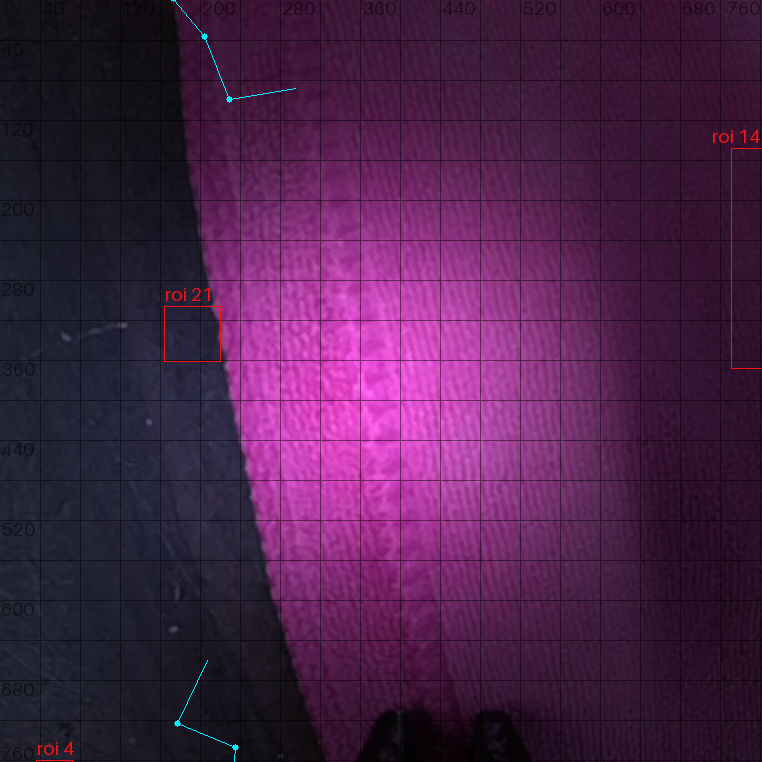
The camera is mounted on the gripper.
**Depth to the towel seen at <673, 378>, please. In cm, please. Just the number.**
9.9

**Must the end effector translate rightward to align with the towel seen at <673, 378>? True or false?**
True

